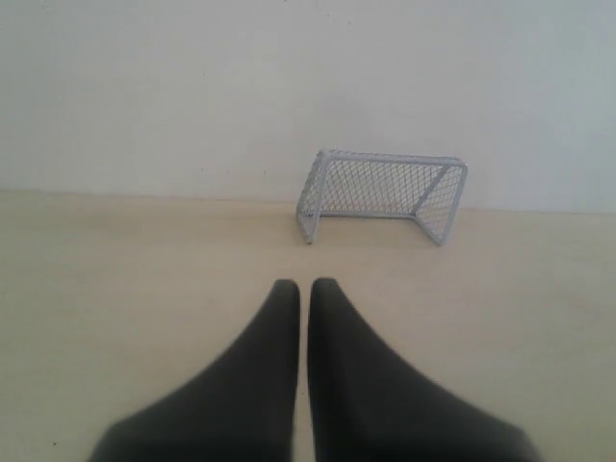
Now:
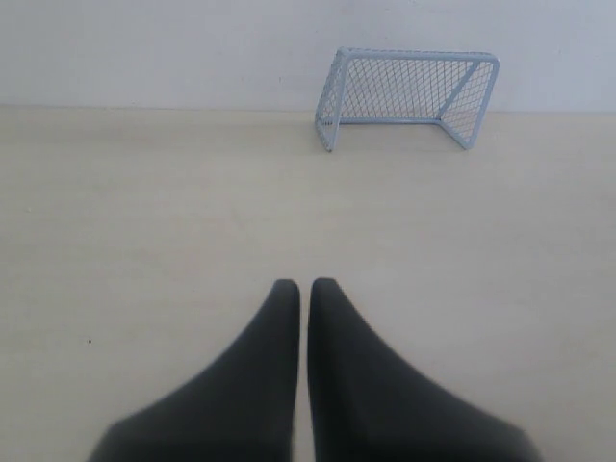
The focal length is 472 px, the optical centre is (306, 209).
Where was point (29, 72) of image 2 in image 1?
[23, 160]
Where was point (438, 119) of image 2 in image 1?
[413, 215]
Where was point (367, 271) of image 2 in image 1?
hidden
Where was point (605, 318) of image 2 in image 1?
[576, 421]
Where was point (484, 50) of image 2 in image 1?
[453, 156]
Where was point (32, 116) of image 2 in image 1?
[20, 202]
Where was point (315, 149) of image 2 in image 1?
[295, 241]
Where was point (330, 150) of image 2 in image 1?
[310, 242]
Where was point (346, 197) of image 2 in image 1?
hidden
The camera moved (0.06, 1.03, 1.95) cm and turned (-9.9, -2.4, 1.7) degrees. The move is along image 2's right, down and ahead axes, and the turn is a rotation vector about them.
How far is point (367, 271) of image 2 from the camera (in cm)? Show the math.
Match in image 1: hidden, so can't triangulate
Estimated depth ≈ 40.9 cm
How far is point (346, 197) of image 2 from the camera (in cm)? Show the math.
Match in image 1: hidden, so can't triangulate
Estimated depth ≈ 50.7 cm
